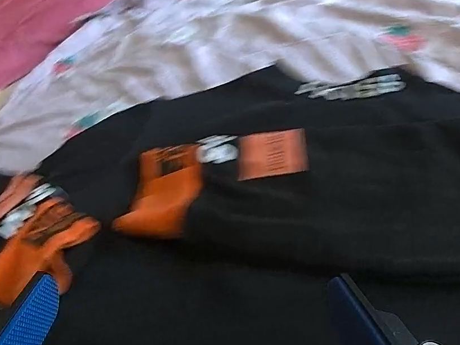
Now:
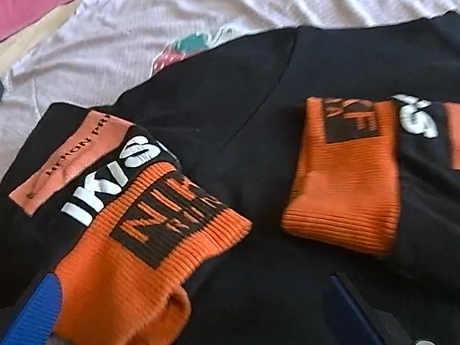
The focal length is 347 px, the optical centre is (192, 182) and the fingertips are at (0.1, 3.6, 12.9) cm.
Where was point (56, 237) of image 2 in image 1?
out of view
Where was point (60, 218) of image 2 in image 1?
out of view
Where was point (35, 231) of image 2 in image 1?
out of view
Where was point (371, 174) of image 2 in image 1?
[176, 192]
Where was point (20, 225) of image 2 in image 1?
out of view
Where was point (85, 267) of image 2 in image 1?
[5, 262]
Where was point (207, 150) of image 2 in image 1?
[81, 191]
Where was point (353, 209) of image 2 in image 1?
[160, 215]
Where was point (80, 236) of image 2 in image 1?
[4, 245]
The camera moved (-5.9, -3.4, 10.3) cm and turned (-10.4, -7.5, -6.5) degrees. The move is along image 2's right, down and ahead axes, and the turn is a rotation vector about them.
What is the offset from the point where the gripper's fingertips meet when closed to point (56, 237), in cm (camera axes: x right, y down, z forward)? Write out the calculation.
In image 1: out of view, so can't triangulate
Depth ≈ 14.0 cm
Right of the camera ≈ -5.8 cm
Down from the camera ≈ 2.4 cm
Offset = (right, down, depth) − fingertips = (-5.8, 2.4, 14.0) − (0.1, 3.6, 12.9) = (-5.9, -1.2, 1.1) cm
Between the fingers? no
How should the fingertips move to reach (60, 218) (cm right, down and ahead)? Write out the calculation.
In image 1: out of view, so can't triangulate
Depth ≈ 14.6 cm
Right of the camera ≈ -5.9 cm
Down from the camera ≈ 1.6 cm
Offset = (right, down, depth) − fingertips = (-5.9, 1.6, 14.6) − (0.1, 3.6, 12.9) = (-6.0, -2.0, 1.7) cm
Between the fingers? no
